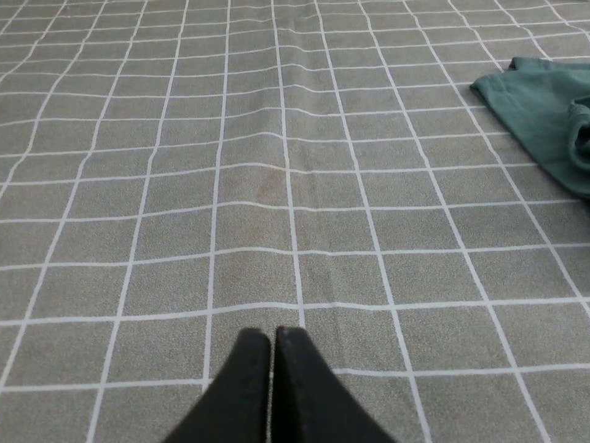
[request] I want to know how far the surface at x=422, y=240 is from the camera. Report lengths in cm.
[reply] That's 32.7 centimetres.
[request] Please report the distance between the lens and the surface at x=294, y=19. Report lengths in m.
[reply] About 0.585 metres.
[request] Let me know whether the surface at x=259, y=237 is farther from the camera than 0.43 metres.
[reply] nope
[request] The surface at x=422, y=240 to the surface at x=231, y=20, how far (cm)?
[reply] Somewhere around 37.2 centimetres.
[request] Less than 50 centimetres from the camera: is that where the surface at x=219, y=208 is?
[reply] yep
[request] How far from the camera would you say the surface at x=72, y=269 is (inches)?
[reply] About 12.1 inches.
